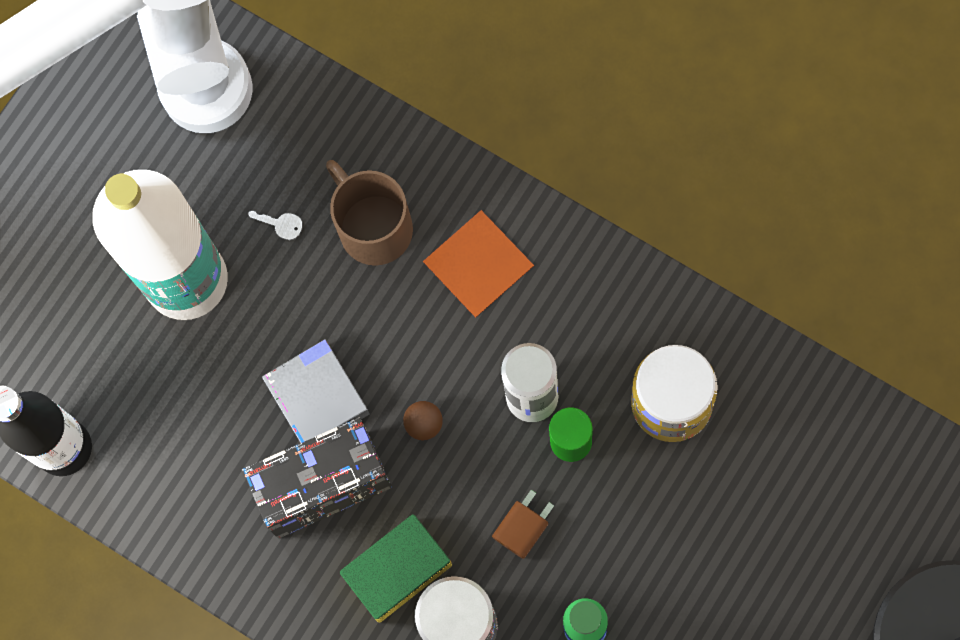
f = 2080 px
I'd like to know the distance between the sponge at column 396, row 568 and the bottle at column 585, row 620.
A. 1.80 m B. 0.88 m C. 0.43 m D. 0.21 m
D
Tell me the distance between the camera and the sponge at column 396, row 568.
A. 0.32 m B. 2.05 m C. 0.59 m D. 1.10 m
B
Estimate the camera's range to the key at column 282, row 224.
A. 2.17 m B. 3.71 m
A
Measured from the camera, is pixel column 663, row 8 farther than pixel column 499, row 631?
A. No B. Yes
B
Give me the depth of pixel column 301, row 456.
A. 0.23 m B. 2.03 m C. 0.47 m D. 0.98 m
B
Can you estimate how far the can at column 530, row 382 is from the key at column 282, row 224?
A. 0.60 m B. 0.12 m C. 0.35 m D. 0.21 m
C
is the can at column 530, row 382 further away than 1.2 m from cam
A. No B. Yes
B
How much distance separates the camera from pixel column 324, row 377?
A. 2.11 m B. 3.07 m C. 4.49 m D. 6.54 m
A
